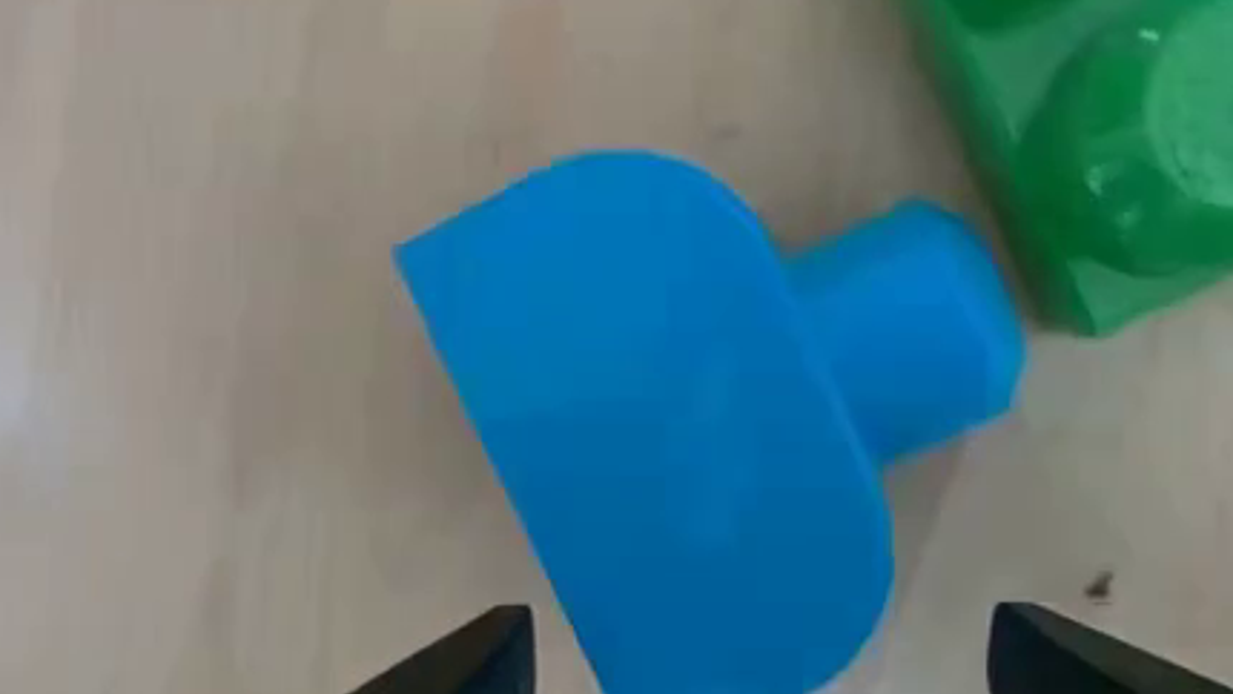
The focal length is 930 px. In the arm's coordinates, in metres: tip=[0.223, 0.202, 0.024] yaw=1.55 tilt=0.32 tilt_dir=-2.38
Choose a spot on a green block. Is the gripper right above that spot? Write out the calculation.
Green block: pixel (1165, 119)
Where the gripper would land: (758, 639)
Offset right in the picture ~ 0.038 m
Offset up in the picture ~ 0.054 m
Picture right, in the arm's axes = (cos(yaw), sin(yaw)) = (cos(1.55), sin(1.55)) = (0.021, 1.000)
Picture up, in the arm's axes = (-sin(yaw), cos(yaw)) = (-1.000, 0.021)
Move = offset right * picture right + offset up * picture up = 0.038 * (0.021, 1.000) + 0.054 * (-1.000, 0.021) = (-0.053, 0.039) m
New position = tip + move = (0.223, 0.202) + (-0.053, 0.039) = (0.170, 0.241) m
Length of the move = sqrt((-0.053)**2 + 0.039**2) = 0.066 m
Lined up (within 0.02 m)? 0.066 >= 0.02, so no
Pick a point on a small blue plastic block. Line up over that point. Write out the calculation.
Small blue plastic block: pixel (652, 434)
Where the gripper would land: (758, 639)
Offset right in the picture ~ -0.009 m
Offset up in the picture ~ 0.025 m
Picture right, in the arm's axes = (cos(yaw), sin(yaw)) = (cos(1.55), sin(1.55)) = (0.021, 1.000)
Picture up, in the arm's axes = (-sin(yaw), cos(yaw)) = (-1.000, 0.021)
Move = offset right * picture right + offset up * picture up = -0.009 * (0.021, 1.000) + 0.025 * (-1.000, 0.021) = (-0.025, -0.008) m
New position = tip + move = (0.223, 0.202) + (-0.025, -0.008) = (0.198, 0.194) m
Length of the move = sqrt((-0.025)**2 + (-0.008)**2) = 0.026 m
Lined up before moving (within 0.02 m)? 0.026 >= 0.02, so no
